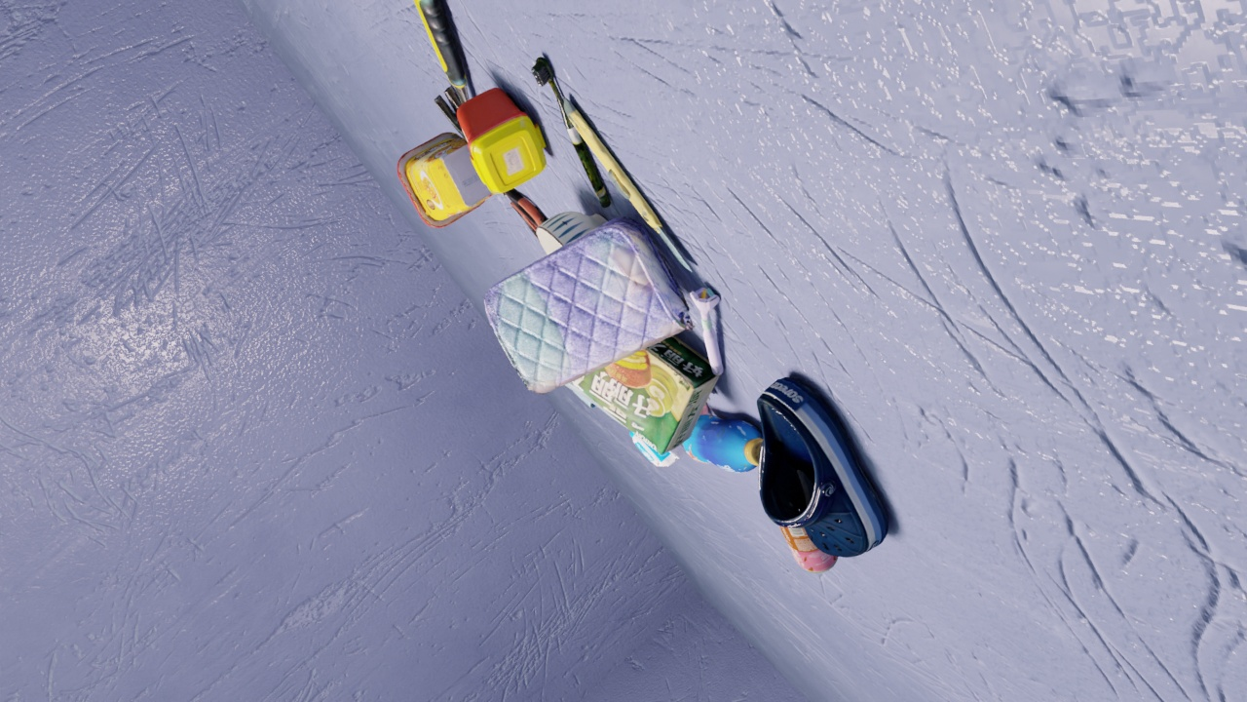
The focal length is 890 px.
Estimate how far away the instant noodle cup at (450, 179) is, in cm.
124.5
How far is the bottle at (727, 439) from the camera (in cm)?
111.0
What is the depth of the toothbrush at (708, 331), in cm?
94.1
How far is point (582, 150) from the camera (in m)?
0.857
